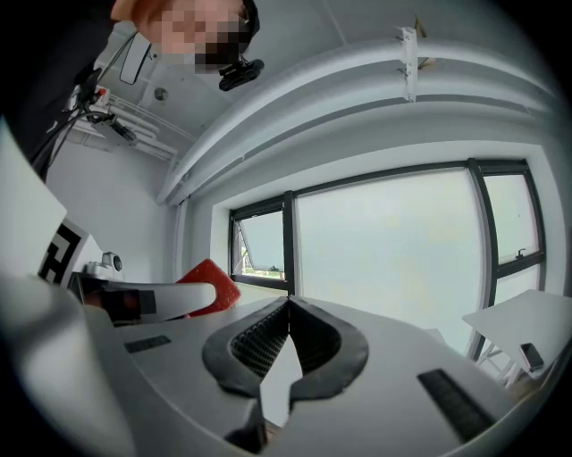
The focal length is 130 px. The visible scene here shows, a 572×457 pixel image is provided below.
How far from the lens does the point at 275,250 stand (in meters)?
1.48

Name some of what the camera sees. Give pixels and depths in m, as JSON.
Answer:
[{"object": "meat", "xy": [210, 280], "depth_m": 0.137}]

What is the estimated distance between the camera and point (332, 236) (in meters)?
1.07

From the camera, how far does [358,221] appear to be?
976 mm

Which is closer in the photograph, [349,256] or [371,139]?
[371,139]

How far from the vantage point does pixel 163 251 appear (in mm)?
1607

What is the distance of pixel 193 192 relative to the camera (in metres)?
1.64

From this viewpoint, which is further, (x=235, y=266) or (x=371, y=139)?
(x=235, y=266)

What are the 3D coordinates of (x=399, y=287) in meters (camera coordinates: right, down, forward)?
(0.792, 0.427, 0.765)

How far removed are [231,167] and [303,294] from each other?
1369 mm

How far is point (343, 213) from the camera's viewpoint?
1041 mm

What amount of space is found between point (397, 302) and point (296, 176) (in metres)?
1.20

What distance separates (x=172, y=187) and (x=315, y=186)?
5.335ft

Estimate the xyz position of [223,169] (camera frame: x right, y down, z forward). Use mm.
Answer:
(-656, -603, 1237)

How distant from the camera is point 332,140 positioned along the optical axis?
2.639 feet

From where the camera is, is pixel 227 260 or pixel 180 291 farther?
pixel 227 260

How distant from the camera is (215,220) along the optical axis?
1483 mm

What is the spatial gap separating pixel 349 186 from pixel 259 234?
107.9cm
